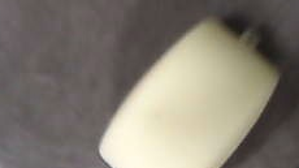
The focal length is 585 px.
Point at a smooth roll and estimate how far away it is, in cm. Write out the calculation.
Position in the image: (190, 115)
Opposite edges: (148, 69), (237, 148)
Size in the image = sqrt((237 - 148)^2 + (148 - 69)^2) = 119 px
Real size ≈ 3.6 cm
Depth = focal length * real size / size in the image = 585 * 3.6 / 119 = 17.7 cm
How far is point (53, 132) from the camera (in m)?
0.235
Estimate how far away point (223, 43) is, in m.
0.186
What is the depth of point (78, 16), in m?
0.231
